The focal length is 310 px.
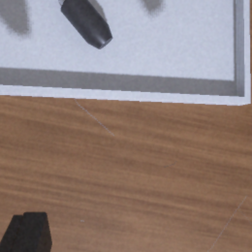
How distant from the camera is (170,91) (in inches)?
7.24

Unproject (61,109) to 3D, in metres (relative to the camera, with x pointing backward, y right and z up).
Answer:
(-0.175, -0.038, 0.010)

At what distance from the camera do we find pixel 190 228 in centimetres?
18.6

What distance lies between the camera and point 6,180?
0.17 metres

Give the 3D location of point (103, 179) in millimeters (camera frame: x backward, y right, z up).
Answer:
(-178, -13, -31)

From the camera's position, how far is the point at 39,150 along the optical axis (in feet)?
0.57

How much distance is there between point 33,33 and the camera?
17.1cm

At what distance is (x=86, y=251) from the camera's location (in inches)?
6.90

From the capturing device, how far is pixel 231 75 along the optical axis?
7.51 inches

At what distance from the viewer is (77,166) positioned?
0.577 feet

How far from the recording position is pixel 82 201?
0.18 metres
